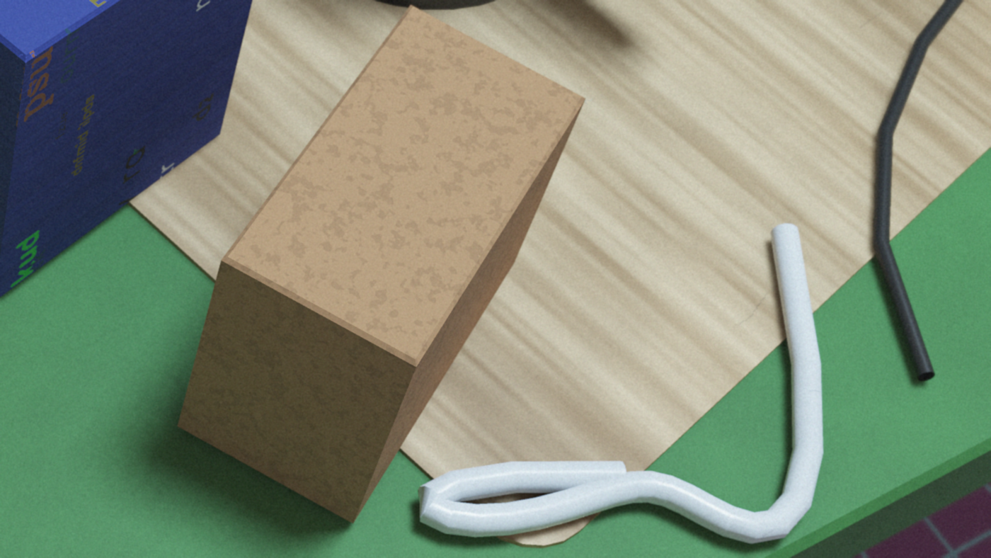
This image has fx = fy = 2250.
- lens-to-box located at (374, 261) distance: 402 millimeters
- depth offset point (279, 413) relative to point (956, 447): -67 millimeters
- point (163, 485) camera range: 432 millimeters
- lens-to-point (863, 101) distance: 540 millimeters
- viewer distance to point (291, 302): 395 millimeters
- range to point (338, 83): 502 millimeters
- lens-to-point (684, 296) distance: 491 millimeters
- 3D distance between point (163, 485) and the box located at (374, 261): 67 millimeters
